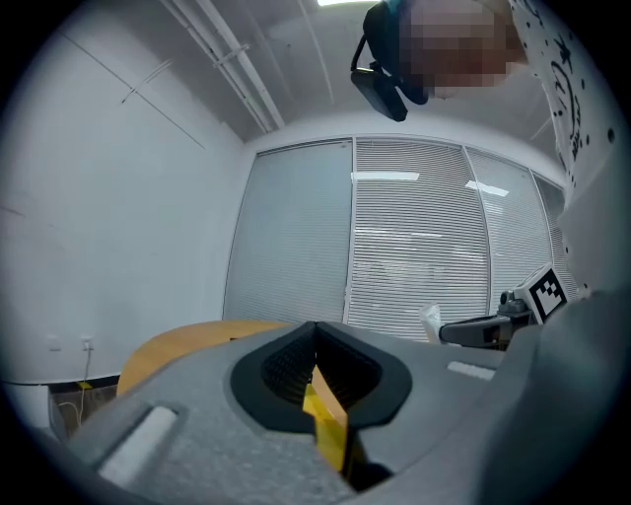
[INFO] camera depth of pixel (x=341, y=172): 1.23m
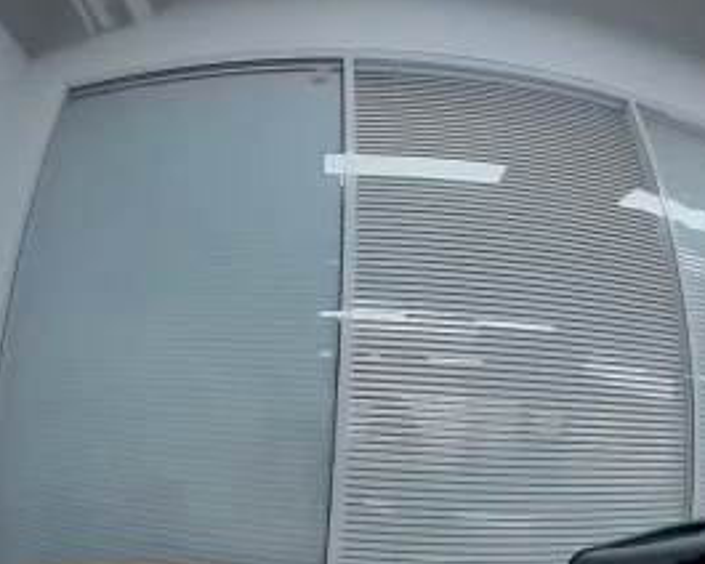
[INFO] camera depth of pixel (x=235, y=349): 1.06m
